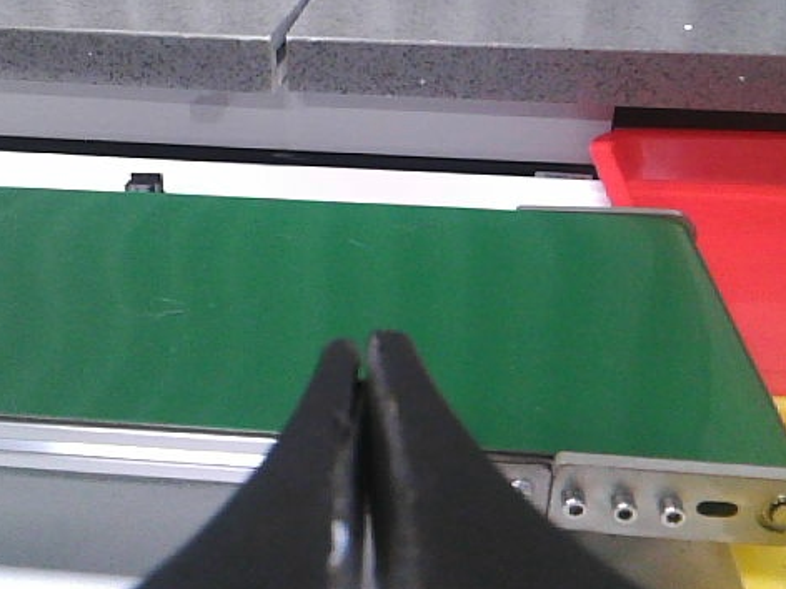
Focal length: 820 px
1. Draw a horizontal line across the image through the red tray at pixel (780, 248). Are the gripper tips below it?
Yep.
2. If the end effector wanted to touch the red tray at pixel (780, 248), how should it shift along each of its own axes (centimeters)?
Right 24.1 centimetres, then down 13.8 centimetres, then forward 34.1 centimetres.
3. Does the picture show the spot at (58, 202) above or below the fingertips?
Above.
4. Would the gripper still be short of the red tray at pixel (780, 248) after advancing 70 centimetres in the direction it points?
Nope.
